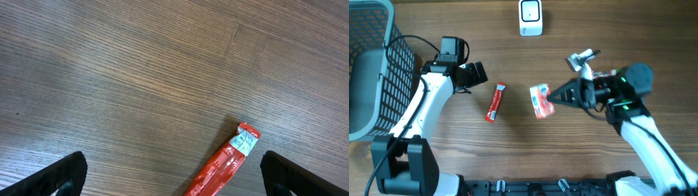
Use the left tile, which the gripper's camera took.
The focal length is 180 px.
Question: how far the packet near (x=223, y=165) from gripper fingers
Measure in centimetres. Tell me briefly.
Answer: I estimate 12.3 cm.

